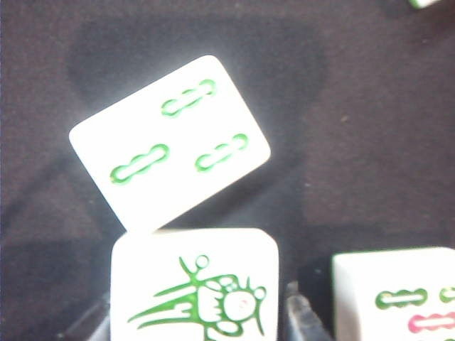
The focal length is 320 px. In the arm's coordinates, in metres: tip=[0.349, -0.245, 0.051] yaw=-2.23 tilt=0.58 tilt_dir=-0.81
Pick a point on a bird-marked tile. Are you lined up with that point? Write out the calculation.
Bird-marked tile: at (196, 291)
Going straight down, the gripper lands at: (202, 300)
Error right in the image ~ -0.002 m
Error up in the image ~ 0.006 m
Image right, in the arm's axes = (cos(yaw), sin(yaw)) = (cos(-2.23), sin(-2.23)) = (-0.612, -0.790)
Image up, in the arm's axes = (-sin(yaw), cos(yaw)) = (0.790, -0.612)
Move = error right * image right + error up * image up = -0.002 * (-0.612, -0.790) + 0.006 * (0.790, -0.612) = (0.006, -0.002) m
Target = tip + move = (0.349, -0.245) + (0.006, -0.002) = (0.355, -0.247) m
Length of the move = sqrt(0.006**2 + (-0.002)**2) = 0.006 m
Lined up (within 0.02 m)? 0.006 < 0.02, so yes
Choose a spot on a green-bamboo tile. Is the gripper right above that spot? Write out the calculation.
Green-bamboo tile: at (170, 143)
Going straight down, the gripper lands at: (202, 300)
Error right in the image ~ -0.010 m
Error up in the image ~ 0.044 m
Image right, in the arm's axes = (cos(yaw), sin(yaw)) = (cos(-2.23), sin(-2.23)) = (-0.612, -0.790)
Image up, in the arm's axes = (-sin(yaw), cos(yaw)) = (0.790, -0.612)
Move = error right * image right + error up * image up = -0.010 * (-0.612, -0.790) + 0.044 * (0.790, -0.612) = (0.041, -0.019) m
Target = tip + move = (0.349, -0.245) + (0.041, -0.019) = (0.390, -0.264) m
Length of the move = sqrt(0.041**2 + (-0.019)**2) = 0.045 m
Lined up (within 0.02 m)? 0.045 >= 0.02, so no
